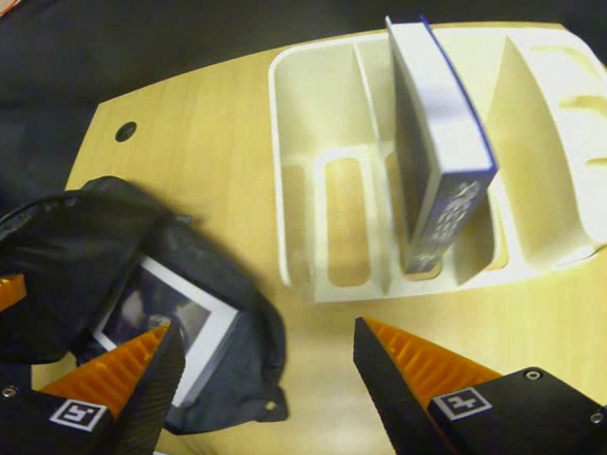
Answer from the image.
Operator: I'd like the distance from the camera to the point at (189,429).
Robot: 30.2 cm
Operator: What's the camera's distance to the point at (438,322)?
Robot: 31.4 cm
Operator: how far is it the point at (275,238) to the point at (446,130)
Robot: 28.1 cm
Operator: I need to know: is the point at (343,3) over 20 cm from the camera?
Robot: Yes
Operator: So how far is the point at (343,3) from the point at (365,122)?
Robot: 28.0 cm
Operator: camera to the point at (487,229) distance pls
Robot: 23.2 cm
Operator: Find the distance between the point at (446,130) and the camera.
Robot: 14.8 cm
Operator: How far away does the point at (365,122) sit from the point where this was shot?
Robot: 36.5 cm
